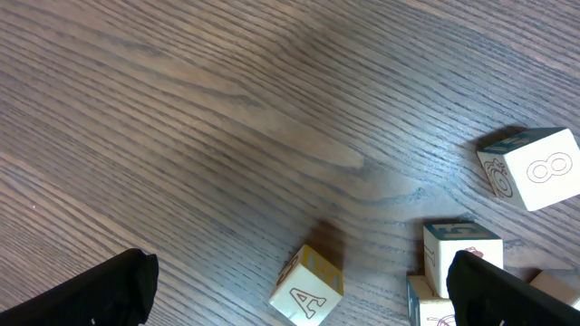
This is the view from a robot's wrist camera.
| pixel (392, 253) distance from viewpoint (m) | 0.18 |
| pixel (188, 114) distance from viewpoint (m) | 0.19 |
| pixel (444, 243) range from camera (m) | 0.15 |
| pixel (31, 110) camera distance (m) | 0.21 |
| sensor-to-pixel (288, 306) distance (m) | 0.16 |
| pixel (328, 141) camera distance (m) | 0.18 |
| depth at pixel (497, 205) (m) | 0.17 |
